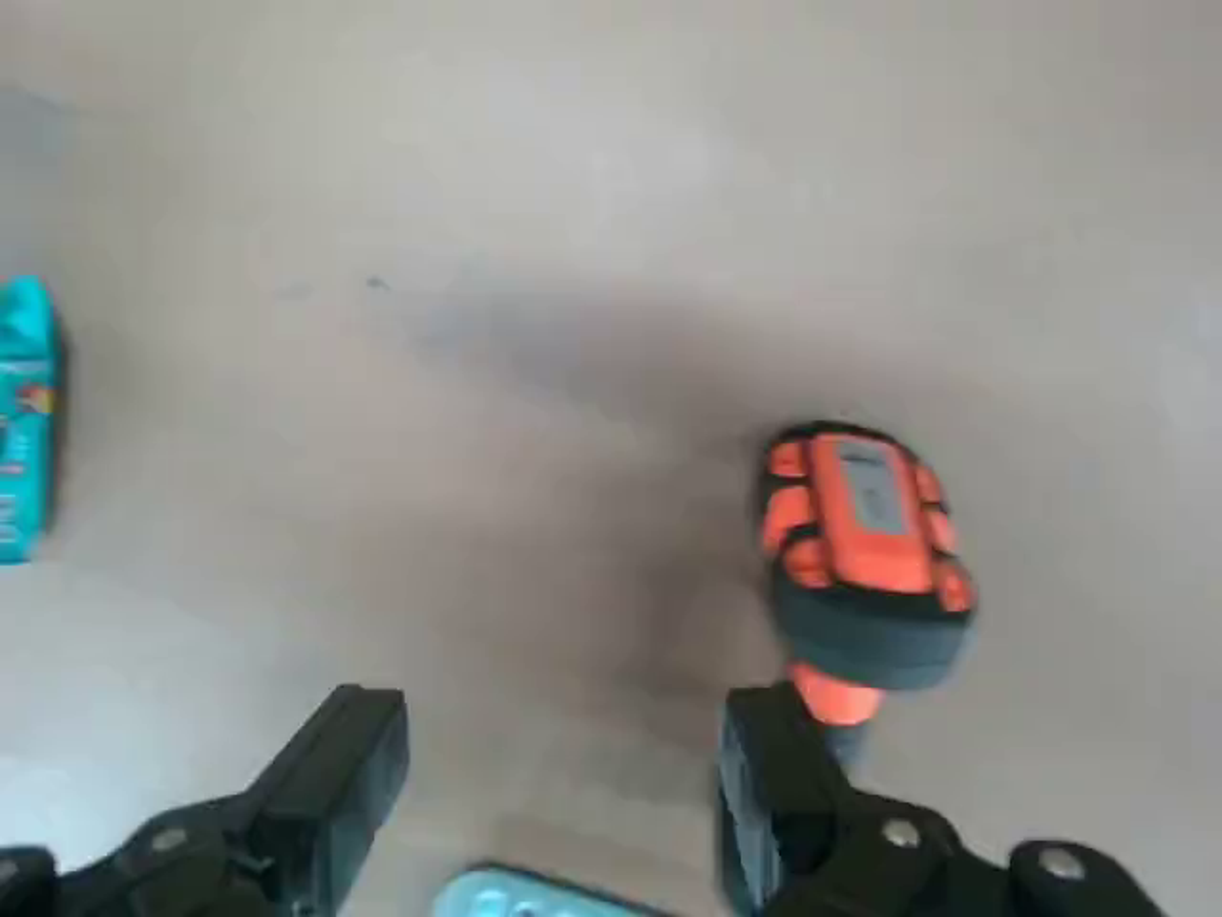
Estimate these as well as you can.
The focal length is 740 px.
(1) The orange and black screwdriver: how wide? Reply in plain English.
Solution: Best guess: 0.069 m.
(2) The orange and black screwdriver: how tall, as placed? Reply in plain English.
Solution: I'd say 0.094 m.
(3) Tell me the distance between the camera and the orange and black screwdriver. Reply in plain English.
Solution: Its depth is about 0.238 m.
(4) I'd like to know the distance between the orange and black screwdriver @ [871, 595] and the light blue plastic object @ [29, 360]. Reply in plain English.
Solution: Looks like 0.342 m.
